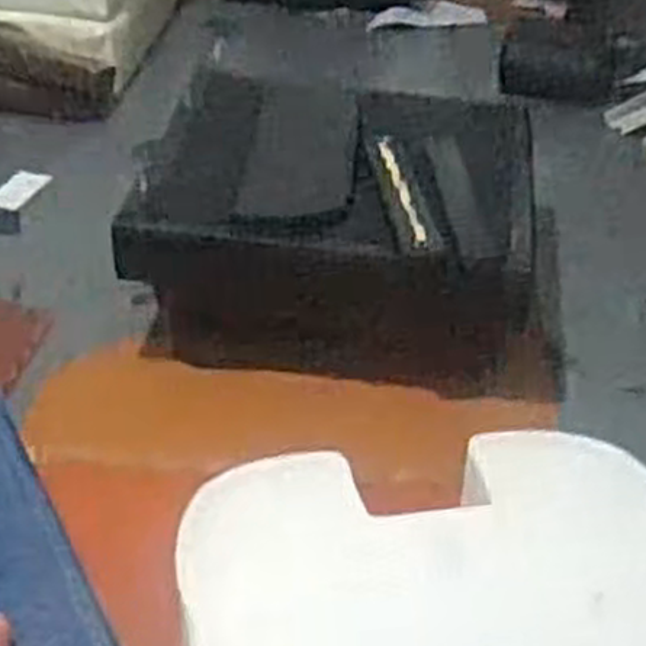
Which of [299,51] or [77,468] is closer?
[77,468]

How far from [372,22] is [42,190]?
1.037m

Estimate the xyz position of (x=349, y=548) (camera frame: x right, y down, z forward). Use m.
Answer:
(0.023, 0.201, 1.004)

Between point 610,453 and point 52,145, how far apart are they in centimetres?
110.4

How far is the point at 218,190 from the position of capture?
147.9 cm

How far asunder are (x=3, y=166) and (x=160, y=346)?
0.501 metres

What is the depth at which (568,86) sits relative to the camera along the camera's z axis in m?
2.306

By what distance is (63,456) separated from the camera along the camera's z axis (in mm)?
1315

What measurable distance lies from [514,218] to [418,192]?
118mm

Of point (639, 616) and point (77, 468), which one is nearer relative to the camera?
point (639, 616)

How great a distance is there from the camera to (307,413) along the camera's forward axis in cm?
137.3

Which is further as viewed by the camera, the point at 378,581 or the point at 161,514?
the point at 161,514

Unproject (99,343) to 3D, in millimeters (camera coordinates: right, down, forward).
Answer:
(-285, 29, 1484)

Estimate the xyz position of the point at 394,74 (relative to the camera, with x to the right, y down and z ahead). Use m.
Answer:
(0.153, -0.518, 2.507)

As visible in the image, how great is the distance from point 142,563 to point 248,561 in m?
0.246

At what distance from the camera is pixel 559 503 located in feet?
3.573

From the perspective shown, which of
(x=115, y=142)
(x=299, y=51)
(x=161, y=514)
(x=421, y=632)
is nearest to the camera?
(x=421, y=632)

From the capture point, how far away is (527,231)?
1.376 m

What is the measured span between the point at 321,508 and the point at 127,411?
0.405 metres

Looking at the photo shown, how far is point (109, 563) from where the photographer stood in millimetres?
1202

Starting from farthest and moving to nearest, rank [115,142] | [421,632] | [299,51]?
[299,51] > [115,142] > [421,632]

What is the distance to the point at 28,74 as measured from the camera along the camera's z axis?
1899 millimetres

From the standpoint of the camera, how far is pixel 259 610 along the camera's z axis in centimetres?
95.3
